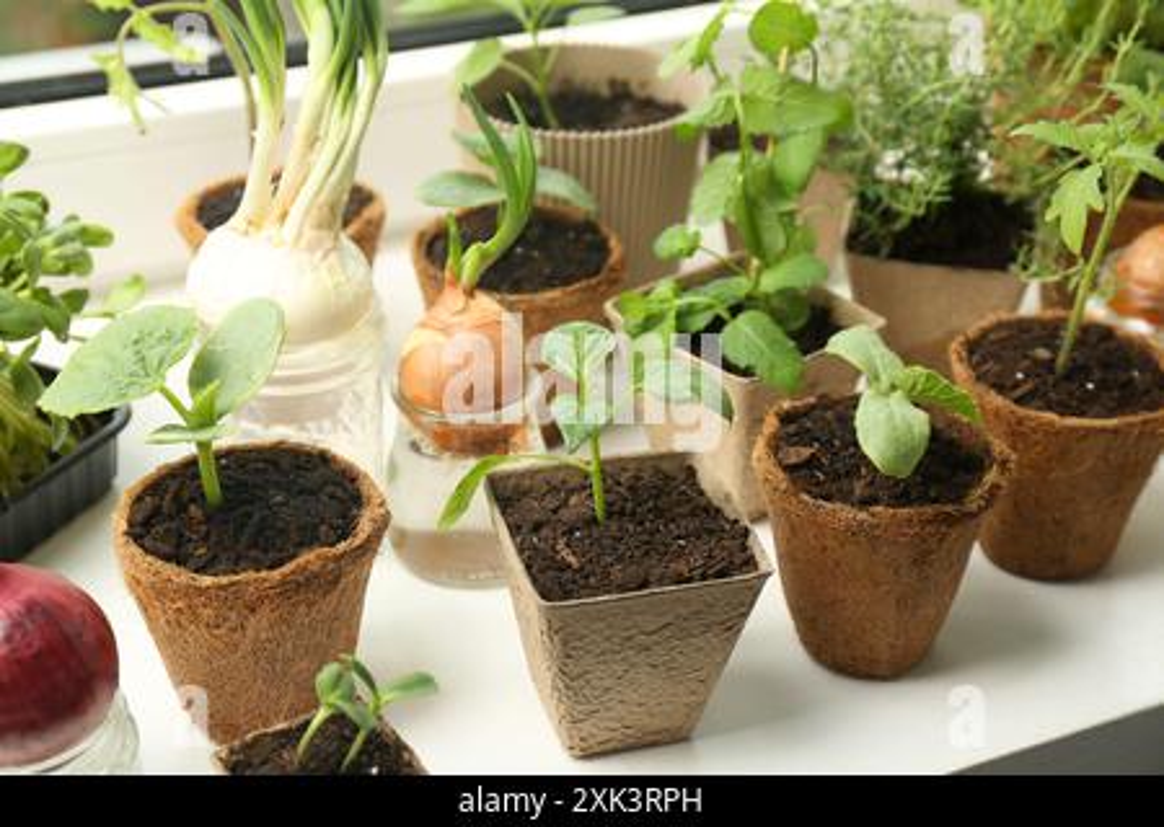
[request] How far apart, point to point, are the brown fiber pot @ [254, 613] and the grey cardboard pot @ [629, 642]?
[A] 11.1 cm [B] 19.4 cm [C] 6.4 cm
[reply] [A] 11.1 cm
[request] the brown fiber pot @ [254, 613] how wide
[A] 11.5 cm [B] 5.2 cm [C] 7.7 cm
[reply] [C] 7.7 cm
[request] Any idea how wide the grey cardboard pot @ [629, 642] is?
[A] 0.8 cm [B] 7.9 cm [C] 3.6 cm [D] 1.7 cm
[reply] [B] 7.9 cm
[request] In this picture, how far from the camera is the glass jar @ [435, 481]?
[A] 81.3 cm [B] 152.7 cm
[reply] [A] 81.3 cm
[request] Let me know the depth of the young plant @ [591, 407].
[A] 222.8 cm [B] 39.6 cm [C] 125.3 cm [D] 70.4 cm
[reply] [D] 70.4 cm
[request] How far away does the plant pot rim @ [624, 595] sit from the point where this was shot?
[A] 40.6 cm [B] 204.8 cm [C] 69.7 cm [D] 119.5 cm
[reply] [C] 69.7 cm
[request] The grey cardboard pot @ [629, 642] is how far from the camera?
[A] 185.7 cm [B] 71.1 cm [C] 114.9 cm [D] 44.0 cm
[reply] [B] 71.1 cm
